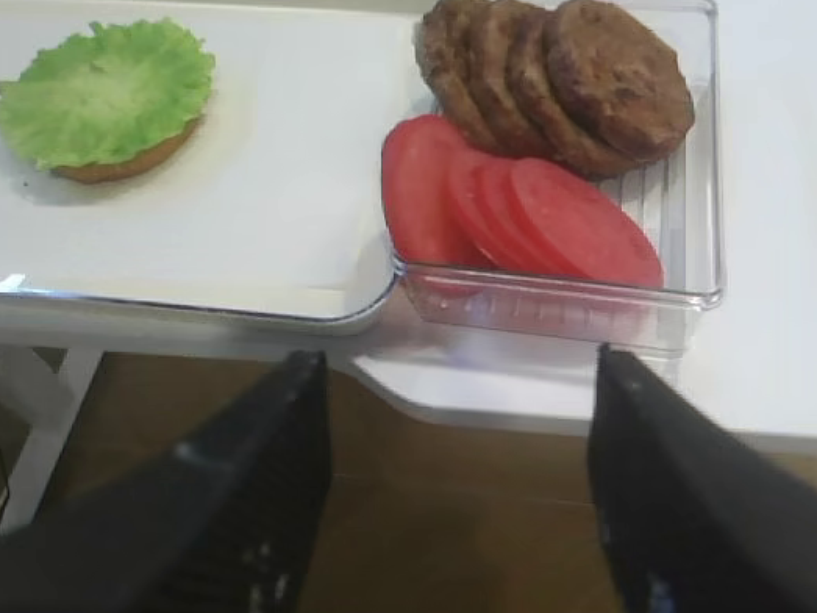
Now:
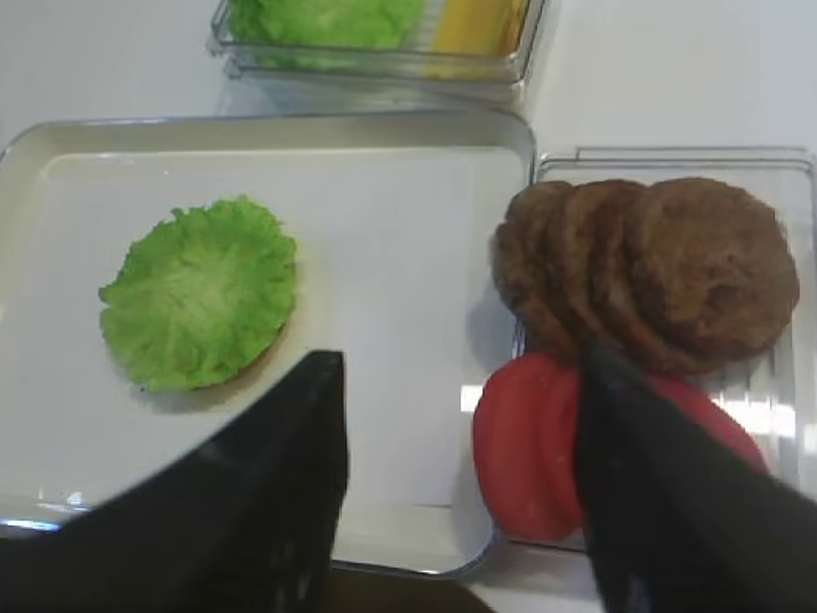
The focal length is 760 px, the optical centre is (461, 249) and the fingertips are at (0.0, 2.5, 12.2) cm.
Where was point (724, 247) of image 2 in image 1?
[631, 63]
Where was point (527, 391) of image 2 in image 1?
[438, 144]
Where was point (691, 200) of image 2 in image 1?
[604, 15]
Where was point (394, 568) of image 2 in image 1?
[283, 316]
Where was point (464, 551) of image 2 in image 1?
[362, 299]
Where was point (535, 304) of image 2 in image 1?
[453, 78]
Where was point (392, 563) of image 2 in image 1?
[281, 310]
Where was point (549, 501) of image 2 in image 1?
[454, 239]
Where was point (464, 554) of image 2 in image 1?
[362, 301]
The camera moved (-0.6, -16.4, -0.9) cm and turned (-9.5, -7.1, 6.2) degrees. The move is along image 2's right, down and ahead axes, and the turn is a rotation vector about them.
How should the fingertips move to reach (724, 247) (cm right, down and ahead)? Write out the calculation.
Same point in image 1: (631, 63)
Lens distortion: small
With the camera's turn undone = (631, 63) rotated by (9.5, 7.1, -6.2) degrees = (716, -112)
Shift in y = -112 - 247 = -359 px
Pixels from centre = -112 - 249 = -361 px
Depth = (focal length * move down - pixels from centre * move ahead) / shift = (760 * (-16.4) - (-361) * (-0.9)) / (-359) = (-12464 - 324.9) / (-359) = -12788.9 / (-359) = 35.6 cm
Right of the camera ~ 12.2 cm
Down from the camera ~ -0.1 cm
Offset = (right, down, depth) - fingertips = (12.2, -0.1, 35.6) - (0.0, 2.5, 12.2) = (12.2, -2.6, 23.4) cm
Between the fingers? no
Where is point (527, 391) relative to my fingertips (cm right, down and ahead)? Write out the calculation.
Same point in image 1: (438, 144)
Lens distortion: small
With the camera's turn undone = (438, 144) rotated by (9.5, 7.1, -6.2) degrees = (515, 9)
Shift in y = 9 - 391 = -382 px
Pixels from centre = 9 - 249 = -240 px
Depth = (focal length * move down - pixels from centre * move ahead) / shift = (760 * (-16.4) - (-240) * (-0.9)) / (-382) = (-12464 - 216) / (-382) = -12680 / (-382) = 33.2 cm
Right of the camera = (x - centre x) * depth / focal length = (527 - 461) * 33.2 / 760 = 2.9 cm
Down from the camera = (y - centre y) * depth / focal length = (391 - 249) * 33.2 / 760 = 6.2 cm
Offset = (right, down, depth) - fingertips = (2.9, 6.2, 33.2) - (0.0, 2.5, 12.2) = (2.9, 3.7, 21.0) cm
Between the fingers? no
